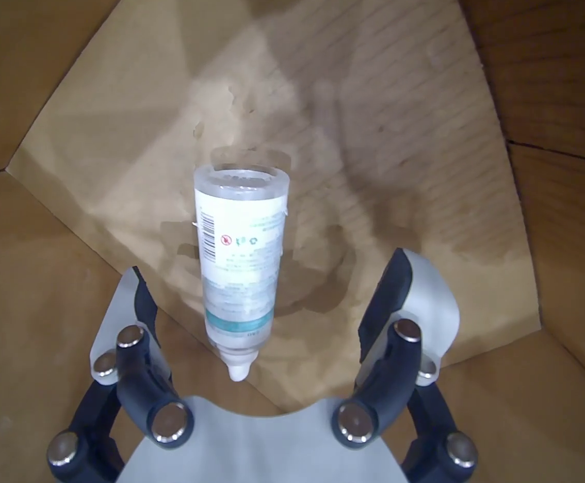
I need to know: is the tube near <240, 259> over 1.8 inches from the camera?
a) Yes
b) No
a) Yes
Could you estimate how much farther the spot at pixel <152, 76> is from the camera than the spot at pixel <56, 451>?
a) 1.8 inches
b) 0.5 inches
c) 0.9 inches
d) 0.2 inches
a) 1.8 inches
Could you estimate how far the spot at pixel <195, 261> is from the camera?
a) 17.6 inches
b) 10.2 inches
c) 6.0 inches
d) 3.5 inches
c) 6.0 inches
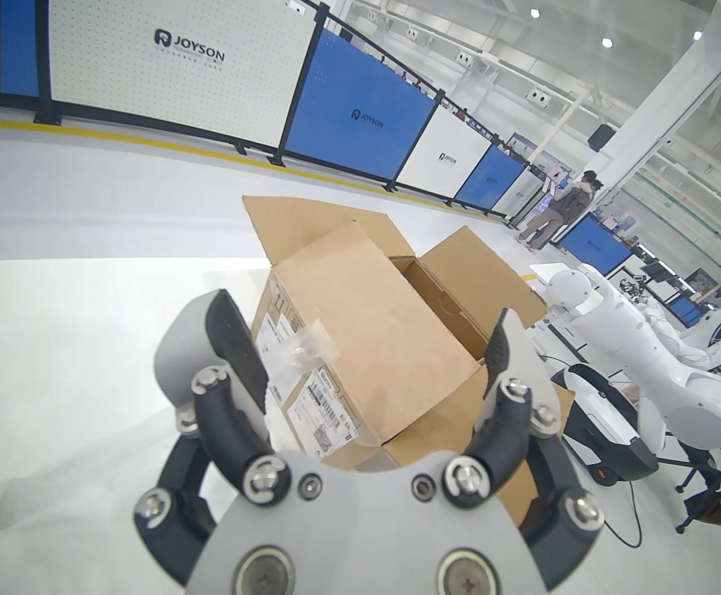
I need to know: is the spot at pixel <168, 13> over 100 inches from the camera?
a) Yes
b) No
b) No
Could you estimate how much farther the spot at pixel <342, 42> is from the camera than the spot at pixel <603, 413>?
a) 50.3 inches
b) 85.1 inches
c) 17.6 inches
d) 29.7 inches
c) 17.6 inches
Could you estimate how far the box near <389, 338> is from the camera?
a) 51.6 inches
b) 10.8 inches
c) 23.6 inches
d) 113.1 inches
b) 10.8 inches
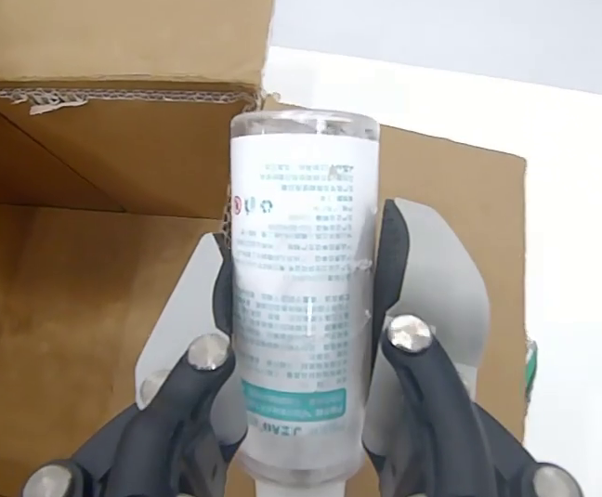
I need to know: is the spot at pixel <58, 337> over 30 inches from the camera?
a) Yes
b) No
b) No
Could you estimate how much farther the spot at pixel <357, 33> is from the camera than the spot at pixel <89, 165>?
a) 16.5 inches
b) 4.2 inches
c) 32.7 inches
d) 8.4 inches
c) 32.7 inches
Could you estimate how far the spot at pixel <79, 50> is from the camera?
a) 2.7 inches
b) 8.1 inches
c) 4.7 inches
b) 8.1 inches
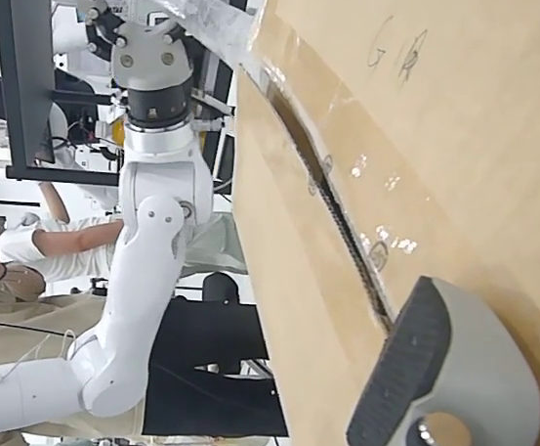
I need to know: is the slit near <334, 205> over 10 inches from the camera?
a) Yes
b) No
b) No
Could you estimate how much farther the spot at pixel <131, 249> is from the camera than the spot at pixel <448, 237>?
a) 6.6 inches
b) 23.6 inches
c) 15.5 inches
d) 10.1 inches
c) 15.5 inches
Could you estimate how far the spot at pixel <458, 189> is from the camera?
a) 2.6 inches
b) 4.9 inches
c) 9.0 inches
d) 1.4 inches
b) 4.9 inches
